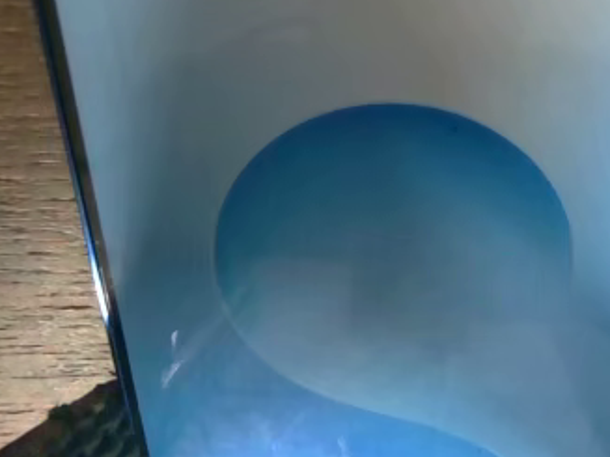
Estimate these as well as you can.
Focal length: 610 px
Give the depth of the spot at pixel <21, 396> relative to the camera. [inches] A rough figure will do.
Depth: 4 in.
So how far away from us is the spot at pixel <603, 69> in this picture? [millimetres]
Approximately 57 mm.
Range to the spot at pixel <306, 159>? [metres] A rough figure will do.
Around 0.07 m.
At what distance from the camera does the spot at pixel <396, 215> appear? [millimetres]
Looks like 69 mm.
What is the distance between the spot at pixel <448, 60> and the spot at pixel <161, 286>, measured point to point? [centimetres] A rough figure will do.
Best guess: 4 cm.
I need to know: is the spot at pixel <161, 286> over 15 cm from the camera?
No.
